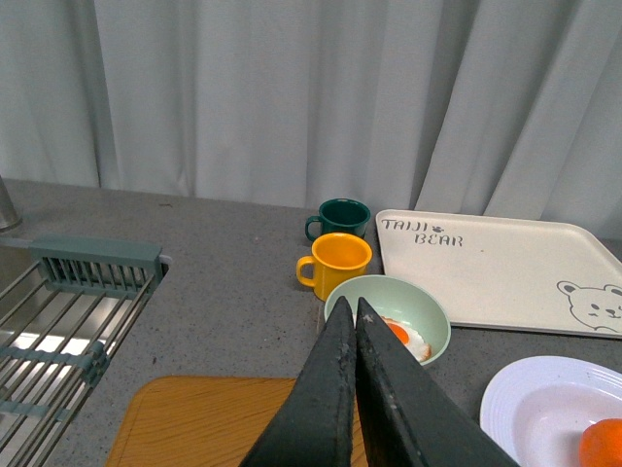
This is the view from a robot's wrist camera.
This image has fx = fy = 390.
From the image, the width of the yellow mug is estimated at 0.091 m.
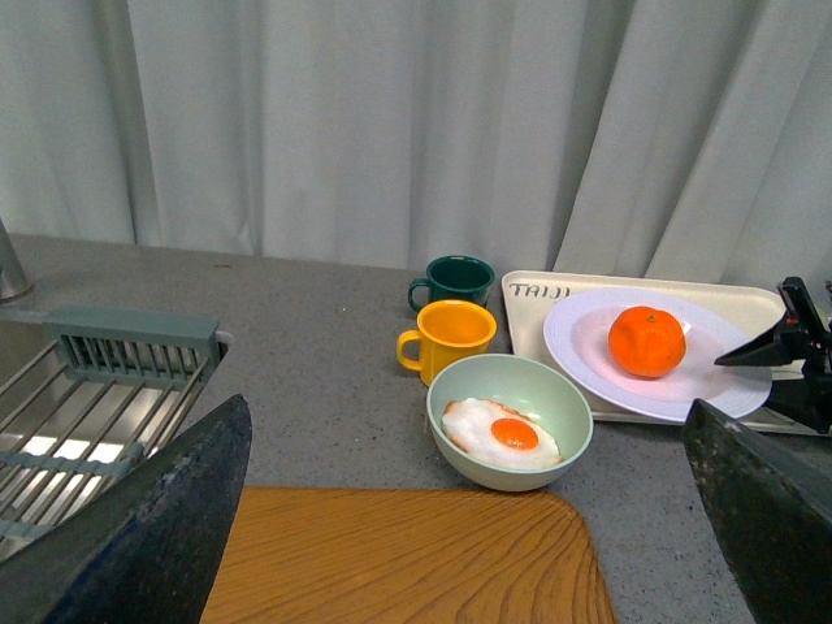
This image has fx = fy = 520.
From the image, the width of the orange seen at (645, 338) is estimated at 0.073 m.
